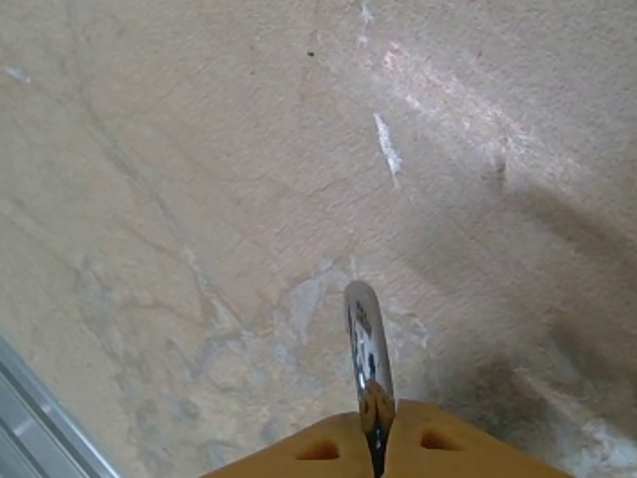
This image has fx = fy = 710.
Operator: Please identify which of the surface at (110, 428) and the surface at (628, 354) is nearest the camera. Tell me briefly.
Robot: the surface at (628, 354)
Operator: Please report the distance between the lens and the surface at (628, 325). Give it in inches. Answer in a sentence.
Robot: The camera is 3.5 in from the surface at (628, 325).
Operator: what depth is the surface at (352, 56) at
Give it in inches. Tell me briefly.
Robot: 4.1 in from the camera.
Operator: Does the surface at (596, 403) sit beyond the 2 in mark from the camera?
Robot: yes
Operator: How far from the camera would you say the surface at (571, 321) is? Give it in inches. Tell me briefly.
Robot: Depth: 3.8 in.
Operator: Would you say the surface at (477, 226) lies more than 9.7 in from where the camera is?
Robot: no
